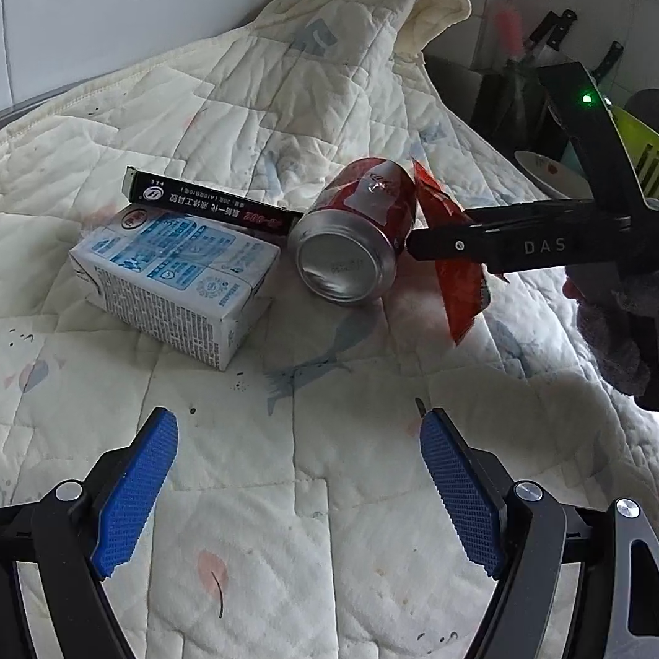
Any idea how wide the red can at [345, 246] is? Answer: About 5.7 cm.
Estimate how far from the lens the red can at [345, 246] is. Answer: About 20.2 cm.
